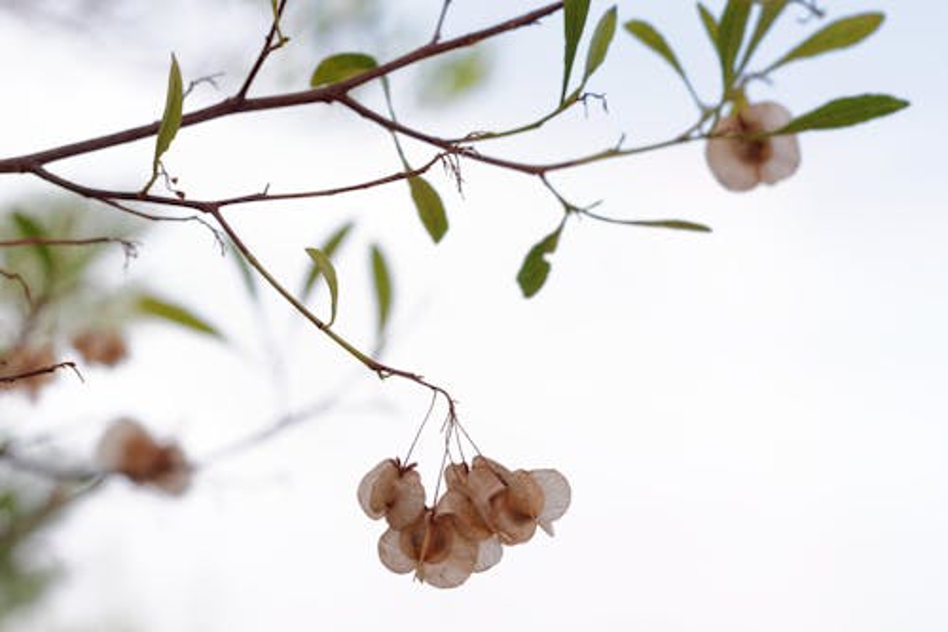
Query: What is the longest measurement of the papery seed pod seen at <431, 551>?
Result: ~0.020 m
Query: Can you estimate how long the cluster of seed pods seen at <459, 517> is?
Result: ~0.034 m
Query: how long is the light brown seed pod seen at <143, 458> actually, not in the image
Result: ~0.024 m
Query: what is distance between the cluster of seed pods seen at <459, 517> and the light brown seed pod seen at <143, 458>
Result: ~0.141 m
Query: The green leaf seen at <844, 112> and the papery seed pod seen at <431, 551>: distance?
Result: ~0.103 m
